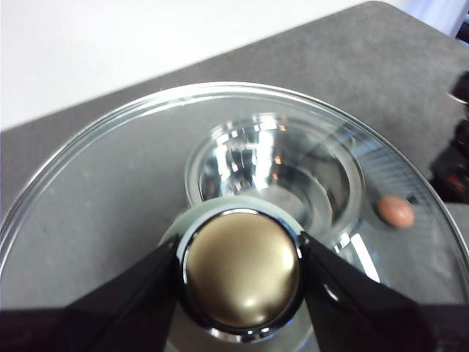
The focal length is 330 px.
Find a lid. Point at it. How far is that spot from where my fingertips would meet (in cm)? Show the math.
Where the fingertips would meet: pixel (239, 243), depth ~ 13.3 cm
Lid: pixel (100, 205), depth ~ 56.3 cm
Forward = object depth - fingertip depth = 56.3 - 13.3 = 43.0 cm
Right of the fingertips ~ -23.6 cm
Down from the fingertips ~ 2.2 cm
Straight-line distance = sqrt(forward**2 + right**2 + down**2) = sqrt(43.0**2 + (-23.6)**2 + 2.2**2) = 49.1 cm
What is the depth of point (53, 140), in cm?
66.5
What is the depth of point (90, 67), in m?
0.677
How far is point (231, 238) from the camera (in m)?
0.105
